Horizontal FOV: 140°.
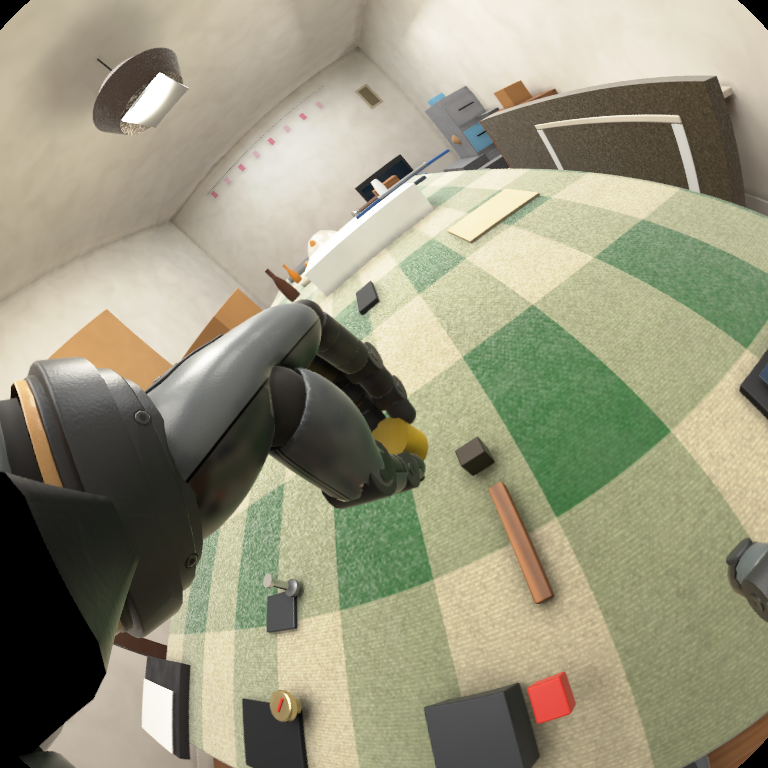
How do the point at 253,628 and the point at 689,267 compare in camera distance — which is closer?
the point at 689,267

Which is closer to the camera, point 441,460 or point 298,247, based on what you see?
point 441,460

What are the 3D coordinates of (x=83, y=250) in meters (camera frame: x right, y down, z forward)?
(-3.464, -1.539, 2.203)

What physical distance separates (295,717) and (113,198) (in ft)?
13.63

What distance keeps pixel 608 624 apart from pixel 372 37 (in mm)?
5656

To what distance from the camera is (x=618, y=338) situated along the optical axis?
328mm

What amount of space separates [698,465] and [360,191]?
15.620 ft

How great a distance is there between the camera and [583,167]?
1.29 meters

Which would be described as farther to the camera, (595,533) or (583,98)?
(583,98)

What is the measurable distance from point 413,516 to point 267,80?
4.87 m

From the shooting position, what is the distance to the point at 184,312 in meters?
3.52

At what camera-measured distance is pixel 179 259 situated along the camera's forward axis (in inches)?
156.91

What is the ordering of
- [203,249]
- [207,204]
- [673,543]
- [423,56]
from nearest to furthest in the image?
[673,543] < [423,56] < [207,204] < [203,249]

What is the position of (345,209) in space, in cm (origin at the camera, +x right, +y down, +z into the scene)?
(-65.6, -297.1, 477.3)

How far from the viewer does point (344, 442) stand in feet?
0.31

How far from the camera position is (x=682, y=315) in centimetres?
26.7

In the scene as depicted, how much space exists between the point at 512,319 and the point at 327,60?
18.398 feet

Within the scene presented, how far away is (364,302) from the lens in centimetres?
94.4

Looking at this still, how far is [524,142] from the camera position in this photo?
63.08 inches

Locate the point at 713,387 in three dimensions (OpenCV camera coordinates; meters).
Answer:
(0.351, 0.004, 0.203)

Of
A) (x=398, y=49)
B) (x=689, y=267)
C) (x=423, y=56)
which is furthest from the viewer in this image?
(x=398, y=49)

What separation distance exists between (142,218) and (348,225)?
4013 mm

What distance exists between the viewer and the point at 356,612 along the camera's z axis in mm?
337
